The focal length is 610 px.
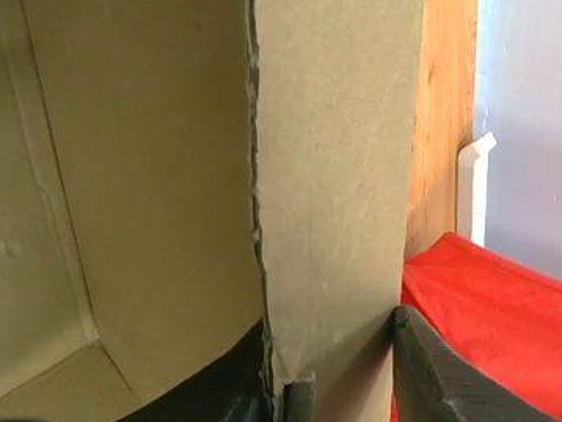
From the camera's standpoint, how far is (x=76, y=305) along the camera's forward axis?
28.1 cm

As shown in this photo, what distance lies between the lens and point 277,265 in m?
0.097

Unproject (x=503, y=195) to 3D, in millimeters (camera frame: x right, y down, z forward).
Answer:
(244, -17, 650)

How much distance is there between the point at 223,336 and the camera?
185mm

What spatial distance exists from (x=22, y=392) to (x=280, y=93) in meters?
0.234

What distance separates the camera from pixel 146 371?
0.250 metres

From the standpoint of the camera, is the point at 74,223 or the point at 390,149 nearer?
the point at 390,149

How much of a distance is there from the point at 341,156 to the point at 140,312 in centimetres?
15.9

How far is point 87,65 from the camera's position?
0.202 m

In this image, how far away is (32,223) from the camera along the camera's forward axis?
0.255 meters

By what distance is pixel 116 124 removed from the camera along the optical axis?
199 mm

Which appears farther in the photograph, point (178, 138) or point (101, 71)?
point (101, 71)

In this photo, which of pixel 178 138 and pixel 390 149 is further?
pixel 178 138

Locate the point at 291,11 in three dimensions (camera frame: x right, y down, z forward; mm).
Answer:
(2, -27, 85)

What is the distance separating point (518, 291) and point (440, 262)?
0.068 meters

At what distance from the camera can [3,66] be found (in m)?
0.232

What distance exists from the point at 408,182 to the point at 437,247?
0.416 m

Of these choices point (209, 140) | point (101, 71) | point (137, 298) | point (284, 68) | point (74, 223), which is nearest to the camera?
point (284, 68)

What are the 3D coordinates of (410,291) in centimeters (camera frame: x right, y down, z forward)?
(10.5, 6.5, 48.4)

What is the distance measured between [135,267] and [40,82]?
80mm

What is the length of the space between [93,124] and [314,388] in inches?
5.40

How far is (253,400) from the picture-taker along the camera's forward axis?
89 millimetres

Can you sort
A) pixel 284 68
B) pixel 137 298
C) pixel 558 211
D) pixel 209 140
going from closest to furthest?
pixel 284 68 → pixel 209 140 → pixel 137 298 → pixel 558 211
